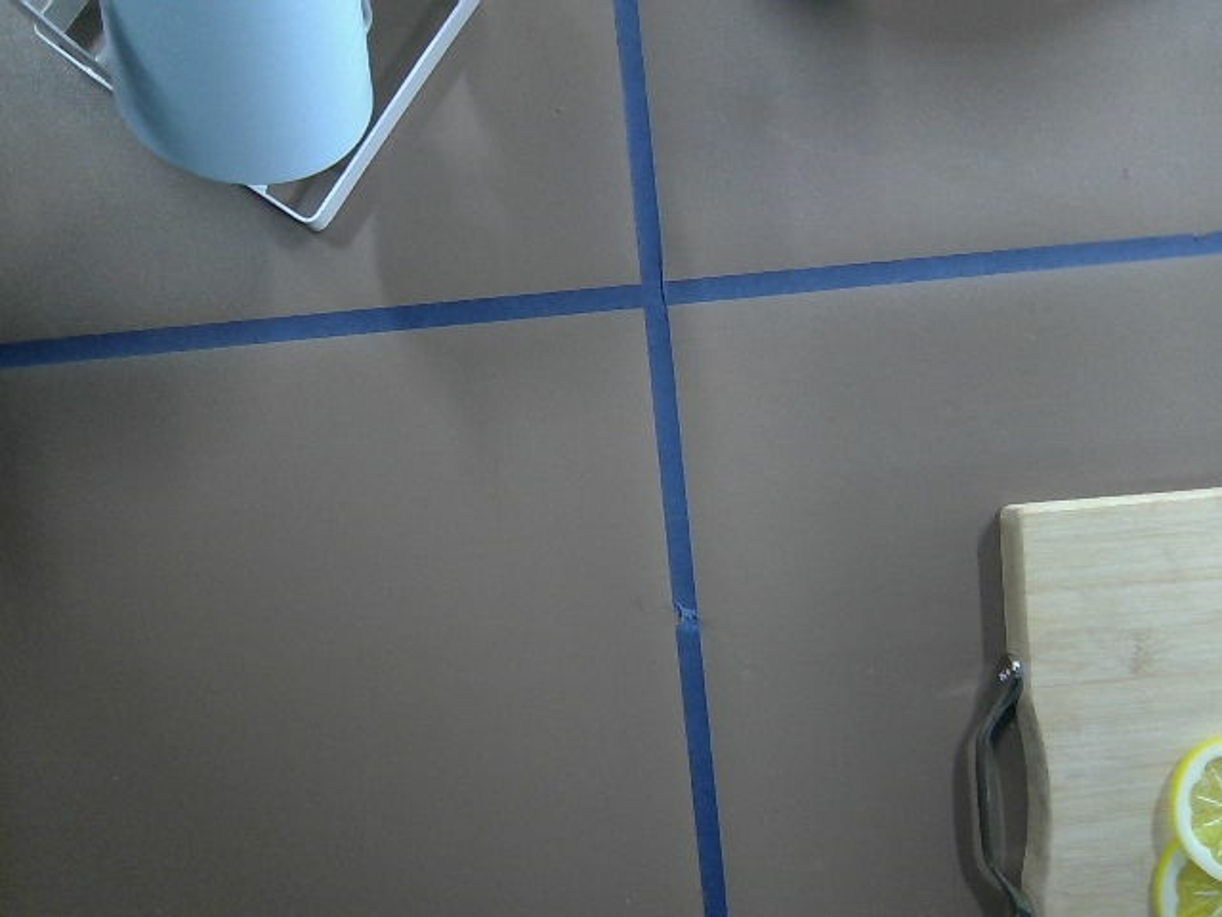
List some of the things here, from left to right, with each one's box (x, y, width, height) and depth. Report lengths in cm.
- white wire rack: [15, 0, 464, 231], 35.7 cm
- light blue mug: [101, 0, 271, 185], 24.4 cm
- wooden cutting board: [1002, 489, 220, 428], 36.2 cm
- lemon slice: [1170, 737, 52, 144], 35.7 cm

